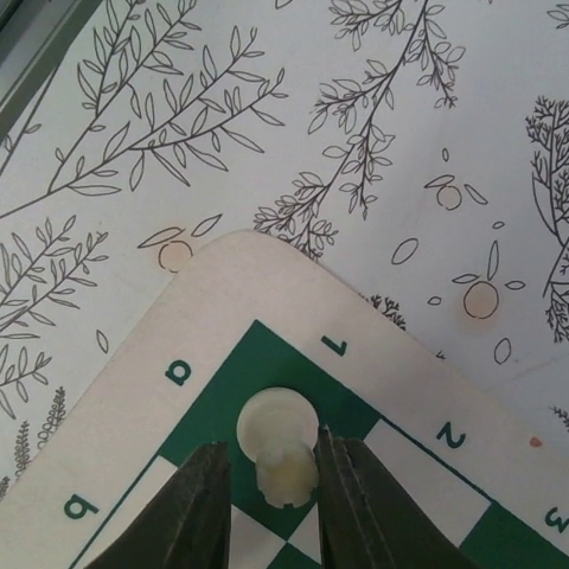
The board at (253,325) is at a depth of 11.4 centimetres.
The lateral offset of the board from the gripper fingertips is 0.8 centimetres to the left.
Depth-wise, along the approach, the white pawn lies in front of the fingers by 1.5 centimetres.
